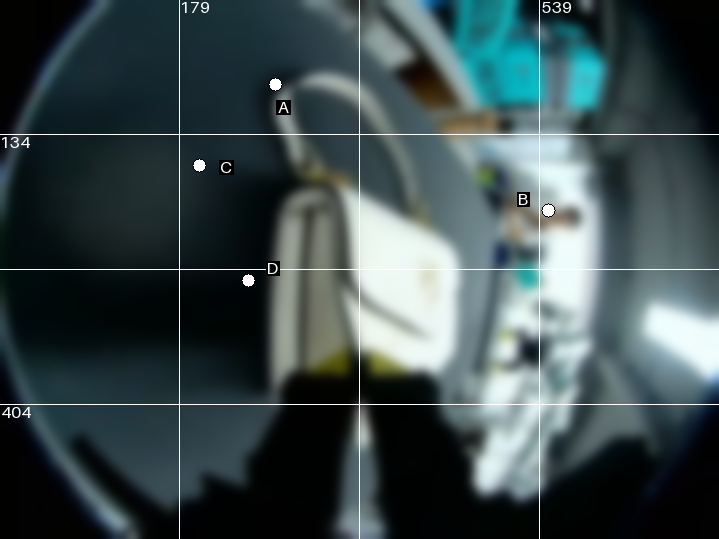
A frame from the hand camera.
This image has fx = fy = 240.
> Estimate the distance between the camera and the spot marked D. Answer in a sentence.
I'd estimate 12.8 cm.
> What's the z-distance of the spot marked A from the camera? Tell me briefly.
Around 11.7 cm.
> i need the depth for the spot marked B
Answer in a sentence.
The camera is 146.7 cm from the spot marked B.
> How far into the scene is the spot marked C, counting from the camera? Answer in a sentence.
It's about 9.5 cm away.
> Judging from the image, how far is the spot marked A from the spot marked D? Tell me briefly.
Just about 13.0 cm.
